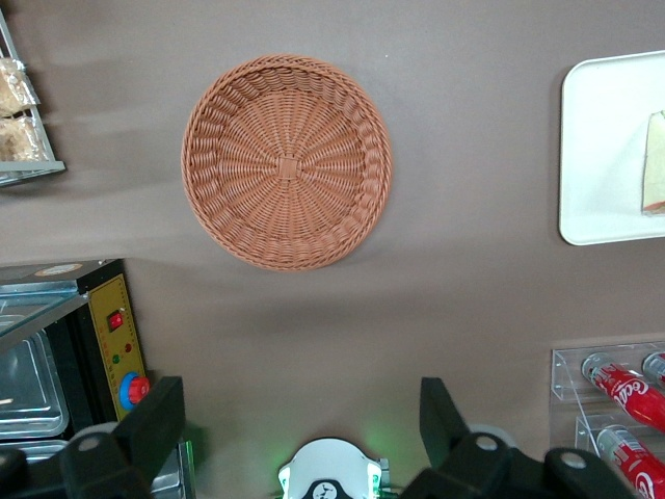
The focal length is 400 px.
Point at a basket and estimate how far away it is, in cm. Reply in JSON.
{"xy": [287, 172], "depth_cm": 59.9}
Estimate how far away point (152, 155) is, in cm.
61.0
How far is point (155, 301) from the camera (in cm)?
66.8
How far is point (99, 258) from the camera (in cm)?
65.3
